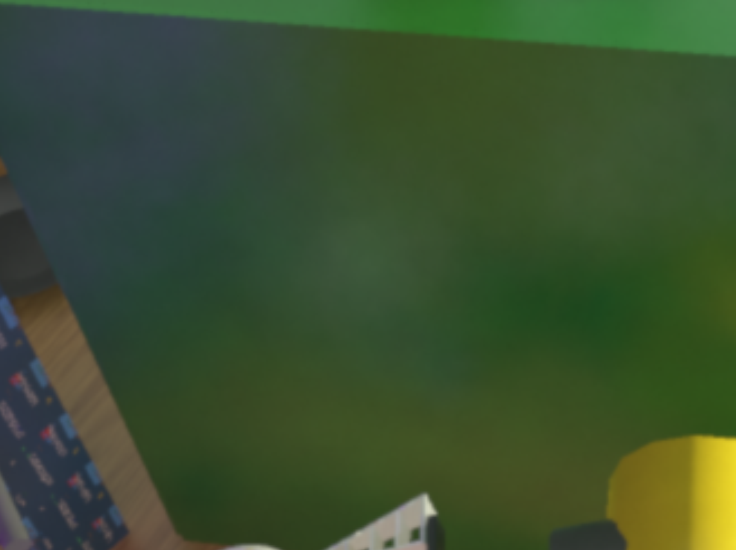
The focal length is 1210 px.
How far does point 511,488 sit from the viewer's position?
725 millimetres

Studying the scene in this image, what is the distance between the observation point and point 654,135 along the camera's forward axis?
19.54 inches

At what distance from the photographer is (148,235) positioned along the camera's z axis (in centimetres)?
61.3

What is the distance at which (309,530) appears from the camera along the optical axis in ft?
2.676

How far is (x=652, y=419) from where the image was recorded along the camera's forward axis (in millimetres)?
644
